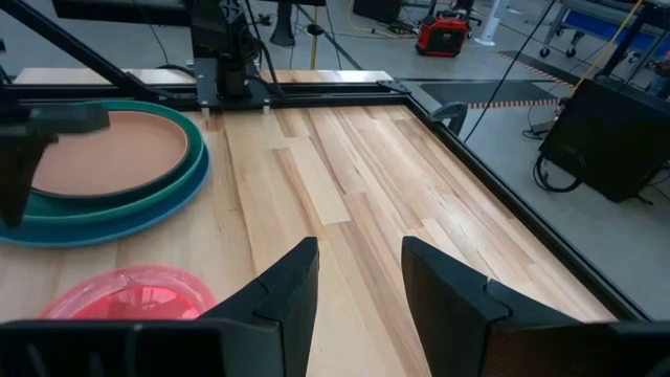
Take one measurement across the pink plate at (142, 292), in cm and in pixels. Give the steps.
Real span ~ 12.9 cm
Edge pixels: (68, 292), (209, 292)
Span in pixels = 209 - 68 = 141 px
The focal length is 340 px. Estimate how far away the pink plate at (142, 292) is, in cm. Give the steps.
Distance = focal length * real span / span in pixels = 340 * 12.9 / 141 = 31.1 cm
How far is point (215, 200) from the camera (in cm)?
44.0
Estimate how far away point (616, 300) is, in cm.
39.6
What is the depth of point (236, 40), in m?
0.545
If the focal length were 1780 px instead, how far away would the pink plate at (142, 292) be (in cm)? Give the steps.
Distance = focal length * real span / span in pixels = 1780 * 12.9 / 141 = 162.9 cm
